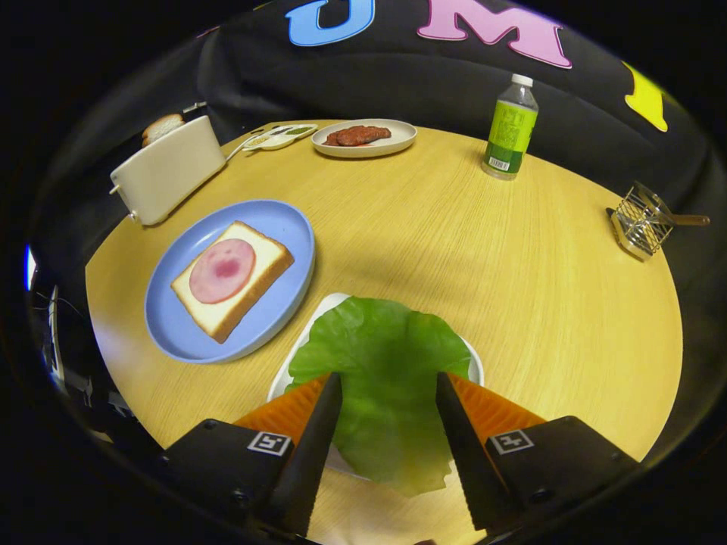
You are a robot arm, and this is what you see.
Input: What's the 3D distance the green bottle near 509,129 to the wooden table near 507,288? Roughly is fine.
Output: approximately 0.26 m
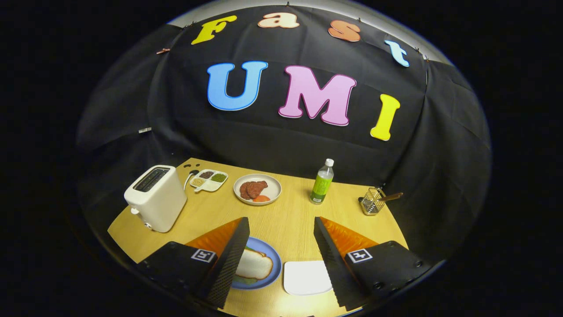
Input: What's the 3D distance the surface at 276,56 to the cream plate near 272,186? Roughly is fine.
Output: approximately 0.72 m
